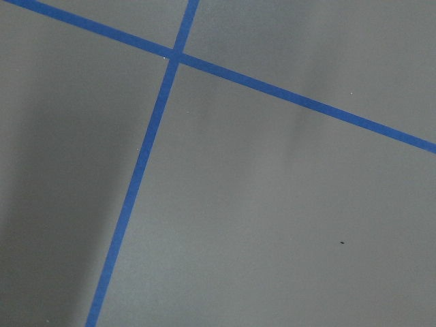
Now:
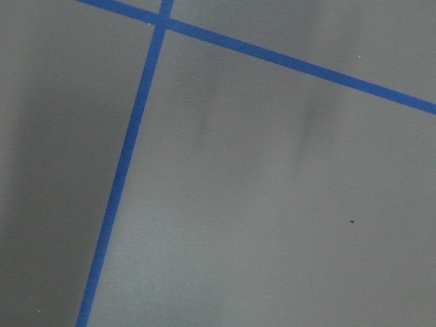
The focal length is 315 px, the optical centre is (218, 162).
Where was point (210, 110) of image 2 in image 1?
[216, 136]
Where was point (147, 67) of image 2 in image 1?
[160, 96]
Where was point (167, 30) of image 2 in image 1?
[180, 64]
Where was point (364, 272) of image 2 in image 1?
[353, 290]
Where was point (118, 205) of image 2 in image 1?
[128, 222]
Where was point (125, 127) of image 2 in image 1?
[138, 150]
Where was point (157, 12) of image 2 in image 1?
[172, 47]
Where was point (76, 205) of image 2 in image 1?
[88, 221]
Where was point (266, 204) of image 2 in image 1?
[264, 224]
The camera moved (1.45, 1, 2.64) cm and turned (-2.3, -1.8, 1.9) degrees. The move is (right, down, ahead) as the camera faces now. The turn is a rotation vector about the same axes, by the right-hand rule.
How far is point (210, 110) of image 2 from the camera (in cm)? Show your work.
Match in image 1: (216, 136)
Lens distortion: small
Corrected for the turn = (216, 136) rotated by (2.3, 1.8, -1.9) degrees = (225, 123)
Disparity in x = 225 - 210 = 15 px
Pixels from centre = 225 - 218 = 7 px
Depth = (focal length * move right - pixels from centre * move ahead) / disparity = (315 * 1.45 - 7 * 2.64) / 15 = (456.75 - 18.48) / 15 = 438.27 / 15 = 29.2 cm
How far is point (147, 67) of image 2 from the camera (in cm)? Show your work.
Match in image 1: (160, 96)
Lens distortion: small
Corrected for the turn = (160, 96) rotated by (2.3, 1.8, -1.9) degrees = (167, 85)
Disparity in x = 167 - 147 = 20 px
Pixels from centre = 167 - 218 = -51 px
Depth = (focal length * move right - pixels from centre * move ahead) / disparity = (315 * 1.45 - (-51) * 2.64) / 20 = (456.75 - (-134.64)) / 20 = 591.39 / 20 = 29.6 cm
